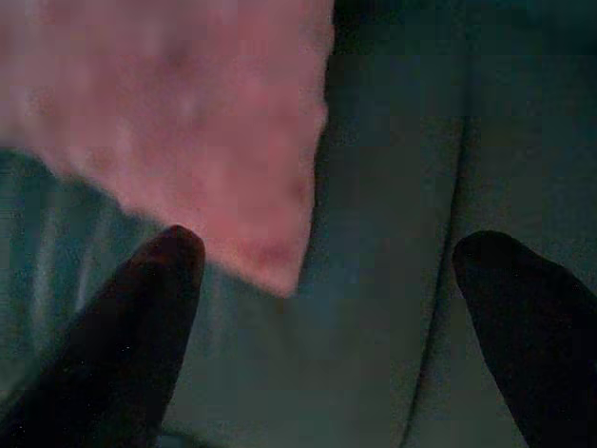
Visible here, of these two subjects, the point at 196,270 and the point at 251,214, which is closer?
the point at 196,270

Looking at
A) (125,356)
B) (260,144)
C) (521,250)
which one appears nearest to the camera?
(125,356)

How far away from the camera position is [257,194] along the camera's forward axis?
6.34 inches

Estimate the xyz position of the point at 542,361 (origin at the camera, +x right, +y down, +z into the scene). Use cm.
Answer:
(4.4, 2.5, 7.0)

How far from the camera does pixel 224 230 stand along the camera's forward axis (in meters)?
0.162

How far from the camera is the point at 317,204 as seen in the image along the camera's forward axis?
17.6cm

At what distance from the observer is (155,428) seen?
0.072 m

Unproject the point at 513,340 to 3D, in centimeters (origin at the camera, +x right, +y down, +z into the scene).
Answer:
(4.4, 2.4, 7.9)

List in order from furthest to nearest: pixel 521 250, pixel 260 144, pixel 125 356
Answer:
pixel 260 144 > pixel 521 250 > pixel 125 356

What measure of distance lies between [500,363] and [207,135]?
0.123 meters

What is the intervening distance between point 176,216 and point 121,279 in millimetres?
87

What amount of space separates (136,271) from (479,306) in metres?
0.076

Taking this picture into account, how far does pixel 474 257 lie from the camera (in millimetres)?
92

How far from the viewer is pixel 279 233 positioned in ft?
0.547

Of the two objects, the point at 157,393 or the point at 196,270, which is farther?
the point at 196,270

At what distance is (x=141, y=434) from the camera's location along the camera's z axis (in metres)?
0.066

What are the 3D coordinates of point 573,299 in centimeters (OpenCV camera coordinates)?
(4.9, 1.3, 6.8)

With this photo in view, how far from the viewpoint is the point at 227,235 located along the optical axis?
16.3 centimetres

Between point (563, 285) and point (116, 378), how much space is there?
0.258 feet

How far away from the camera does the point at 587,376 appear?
0.062m

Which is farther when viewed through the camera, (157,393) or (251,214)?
(251,214)
